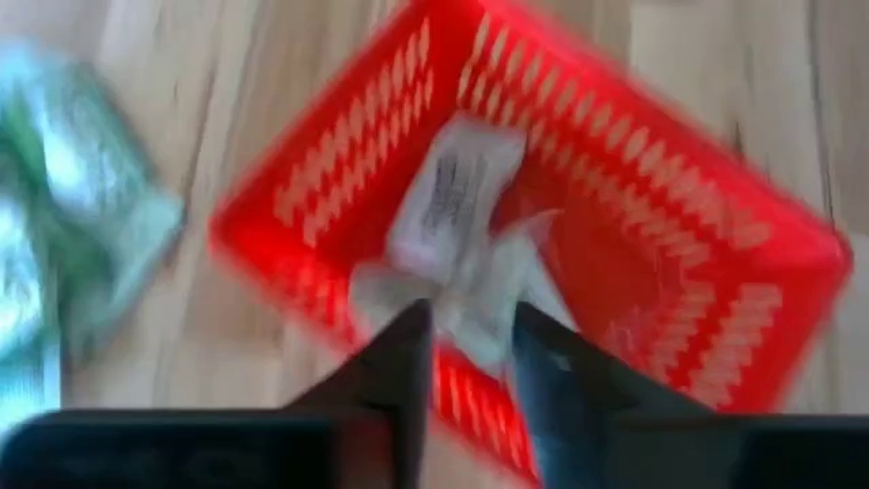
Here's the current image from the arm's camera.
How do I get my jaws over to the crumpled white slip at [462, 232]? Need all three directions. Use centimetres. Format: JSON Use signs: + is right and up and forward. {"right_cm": -0.1, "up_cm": 0.2, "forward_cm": 6.7}
